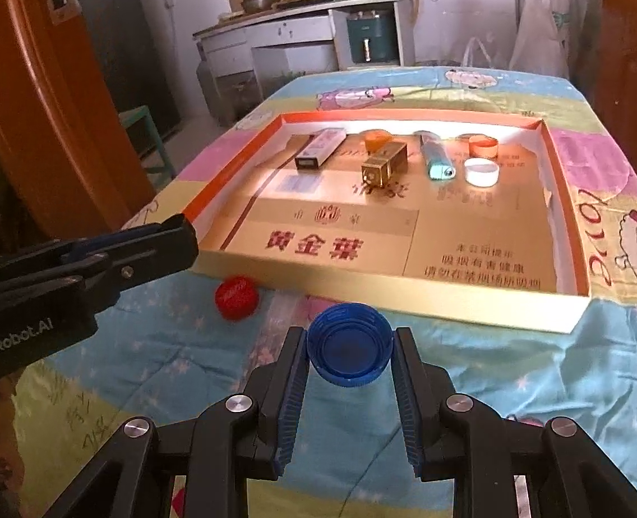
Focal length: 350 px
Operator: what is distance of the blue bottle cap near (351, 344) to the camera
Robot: about 118 mm
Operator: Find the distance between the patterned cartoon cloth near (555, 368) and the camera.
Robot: about 146 mm
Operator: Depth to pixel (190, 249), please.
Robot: about 150 mm
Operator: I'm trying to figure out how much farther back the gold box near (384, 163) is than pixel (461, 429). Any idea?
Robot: about 204 mm
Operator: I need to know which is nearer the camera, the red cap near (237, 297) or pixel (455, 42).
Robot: the red cap near (237, 297)
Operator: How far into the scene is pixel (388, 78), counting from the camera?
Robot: about 523 mm
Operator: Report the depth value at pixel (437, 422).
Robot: about 72 mm
